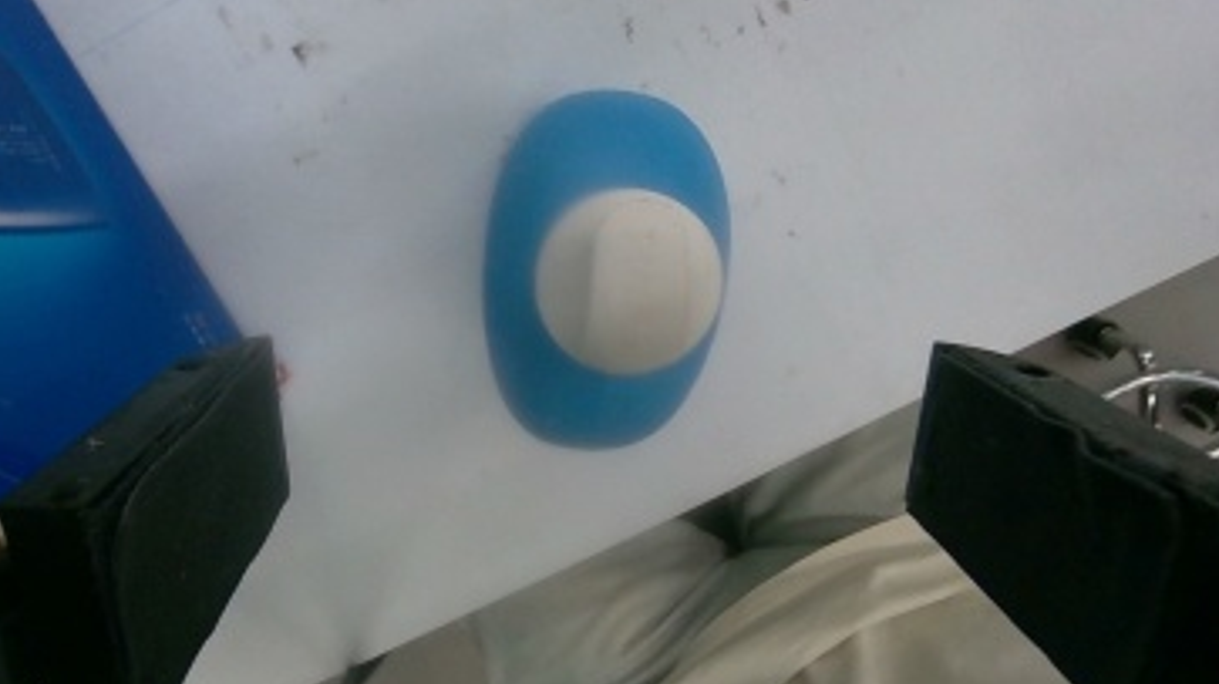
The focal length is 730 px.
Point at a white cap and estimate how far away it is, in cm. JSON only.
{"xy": [631, 281], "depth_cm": 12.1}
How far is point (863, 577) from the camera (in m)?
0.47
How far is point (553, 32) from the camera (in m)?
0.29
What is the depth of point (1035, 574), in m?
0.08
